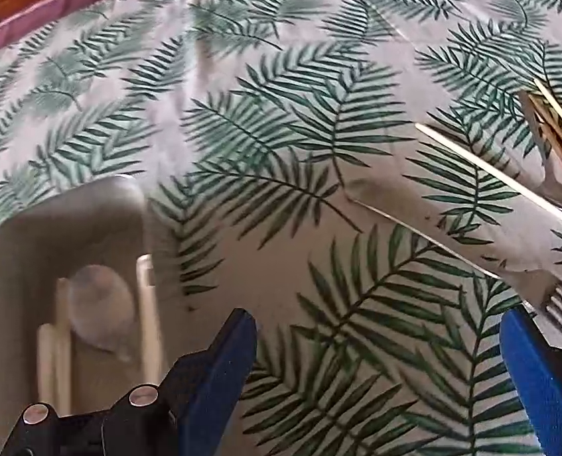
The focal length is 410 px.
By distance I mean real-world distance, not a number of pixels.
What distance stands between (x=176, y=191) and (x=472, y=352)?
0.213 m

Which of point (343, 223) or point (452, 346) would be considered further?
point (343, 223)

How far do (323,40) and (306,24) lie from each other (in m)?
0.039

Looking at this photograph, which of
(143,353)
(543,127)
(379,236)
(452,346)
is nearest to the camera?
(452,346)

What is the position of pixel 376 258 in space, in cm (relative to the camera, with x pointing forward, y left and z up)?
(22.8, -5.4, -1.8)

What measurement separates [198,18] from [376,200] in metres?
0.322

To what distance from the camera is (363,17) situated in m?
0.378

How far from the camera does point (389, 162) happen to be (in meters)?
0.266

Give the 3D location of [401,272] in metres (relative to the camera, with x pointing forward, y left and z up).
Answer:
(0.221, -0.067, -0.026)

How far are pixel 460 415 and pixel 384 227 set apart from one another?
11.8 centimetres

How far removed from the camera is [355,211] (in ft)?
0.812

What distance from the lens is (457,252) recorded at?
221 millimetres

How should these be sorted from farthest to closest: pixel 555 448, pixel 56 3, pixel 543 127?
pixel 56 3
pixel 543 127
pixel 555 448

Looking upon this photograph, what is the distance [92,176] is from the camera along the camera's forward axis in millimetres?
302

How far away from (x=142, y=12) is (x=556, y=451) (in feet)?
1.879

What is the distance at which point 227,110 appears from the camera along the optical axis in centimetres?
31.7

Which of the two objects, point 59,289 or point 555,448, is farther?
point 59,289

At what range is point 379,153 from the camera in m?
0.271

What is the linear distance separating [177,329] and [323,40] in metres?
0.296

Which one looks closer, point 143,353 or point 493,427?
point 493,427

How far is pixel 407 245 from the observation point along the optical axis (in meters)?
0.229

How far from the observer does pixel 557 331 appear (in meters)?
0.182

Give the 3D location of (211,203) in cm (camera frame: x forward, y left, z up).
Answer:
(26.7, 4.6, 1.6)
